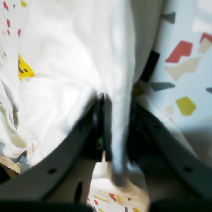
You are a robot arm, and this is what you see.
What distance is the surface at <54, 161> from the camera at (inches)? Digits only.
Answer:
2.5
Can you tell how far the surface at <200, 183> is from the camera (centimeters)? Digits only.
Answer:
4.9
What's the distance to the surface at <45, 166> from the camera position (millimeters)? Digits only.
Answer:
62
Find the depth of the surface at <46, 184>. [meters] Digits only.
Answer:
0.053
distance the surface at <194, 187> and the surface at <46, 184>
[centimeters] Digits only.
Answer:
4.6
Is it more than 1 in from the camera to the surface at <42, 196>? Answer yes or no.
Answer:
Yes.
